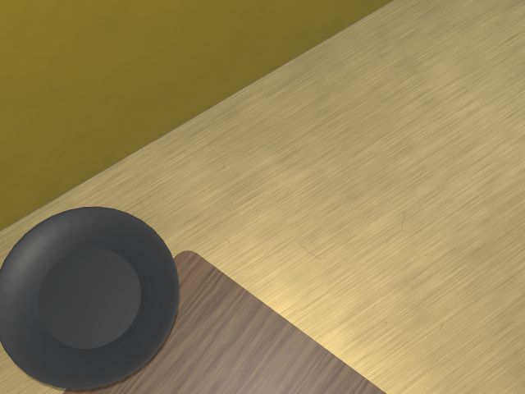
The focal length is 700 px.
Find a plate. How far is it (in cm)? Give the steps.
Pixel: (87, 297)
Endpoints: (89, 207), (89, 388)
Size in the image = 388 - 207 = 181 px
Actual size ≈ 15.8 cm
Depth = focal length * actual size / size in the image = 700 * 15.8 / 181 = 61.1 cm
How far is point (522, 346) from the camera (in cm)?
60.9
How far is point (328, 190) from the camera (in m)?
0.659
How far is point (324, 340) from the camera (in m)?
0.609
